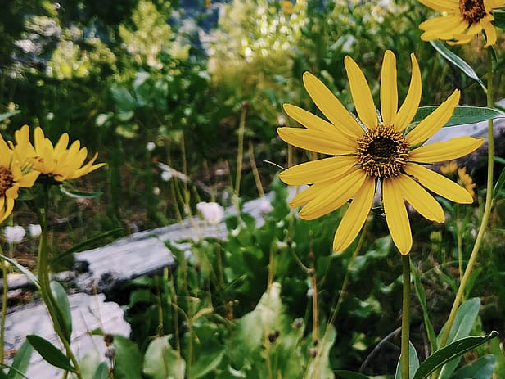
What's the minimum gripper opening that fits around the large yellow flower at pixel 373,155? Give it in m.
That'd be about 0.079 m.

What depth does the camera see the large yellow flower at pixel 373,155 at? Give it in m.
That's 0.254 m.

